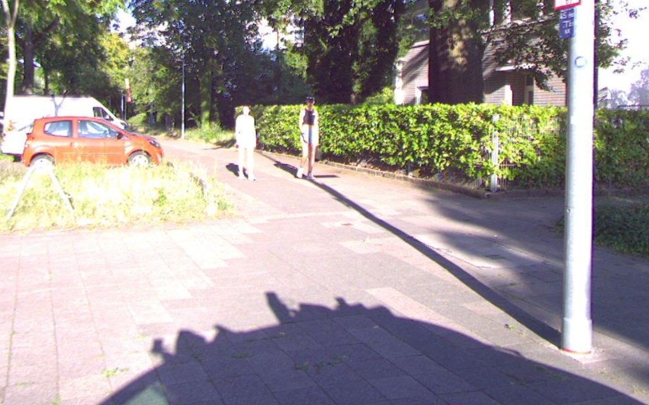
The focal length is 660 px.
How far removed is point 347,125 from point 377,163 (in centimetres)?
162

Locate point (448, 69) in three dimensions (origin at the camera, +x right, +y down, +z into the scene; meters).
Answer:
(2.82, -2.96, 15.35)

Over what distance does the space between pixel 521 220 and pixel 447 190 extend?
3.02 m

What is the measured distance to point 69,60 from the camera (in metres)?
51.3

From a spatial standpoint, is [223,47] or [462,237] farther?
[223,47]

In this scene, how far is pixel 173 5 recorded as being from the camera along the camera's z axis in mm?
33177

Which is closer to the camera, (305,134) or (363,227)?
(363,227)

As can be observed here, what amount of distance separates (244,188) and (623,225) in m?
6.51

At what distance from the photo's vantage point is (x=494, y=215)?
9693 millimetres

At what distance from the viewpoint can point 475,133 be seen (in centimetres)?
1256

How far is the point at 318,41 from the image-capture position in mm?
24134

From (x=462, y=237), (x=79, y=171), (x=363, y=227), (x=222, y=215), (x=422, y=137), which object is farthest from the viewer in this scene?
(x=422, y=137)

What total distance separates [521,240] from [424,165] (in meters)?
6.55

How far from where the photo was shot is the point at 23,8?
26.4 meters

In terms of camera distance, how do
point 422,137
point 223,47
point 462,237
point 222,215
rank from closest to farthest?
point 462,237
point 222,215
point 422,137
point 223,47

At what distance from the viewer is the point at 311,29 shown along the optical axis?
2419 cm

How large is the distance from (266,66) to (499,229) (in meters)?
33.7

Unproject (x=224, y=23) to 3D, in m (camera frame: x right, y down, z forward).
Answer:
(-5.43, -9.41, 35.26)

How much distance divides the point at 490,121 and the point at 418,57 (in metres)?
16.7

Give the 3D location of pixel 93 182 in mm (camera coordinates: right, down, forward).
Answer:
(-4096, -322, 11467)

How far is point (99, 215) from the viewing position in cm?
912

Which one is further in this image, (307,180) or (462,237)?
(307,180)

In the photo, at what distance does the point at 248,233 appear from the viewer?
827cm
